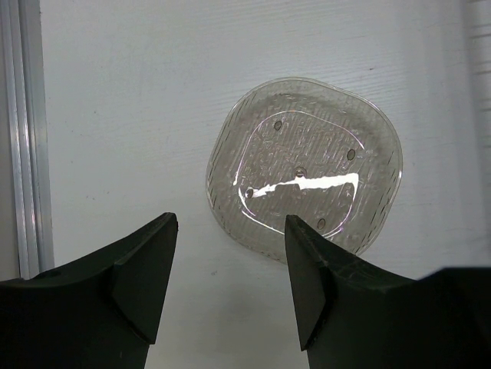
(1) What's the approach distance from the fingertips to the pale textured plate at (305, 149)? I need it in inches. A rough figure will do. Don't use digits.
Solution: four inches
(2) With respect to the gripper, is the pale textured plate at (305, 149) located on the left or on the right?
Solution: right
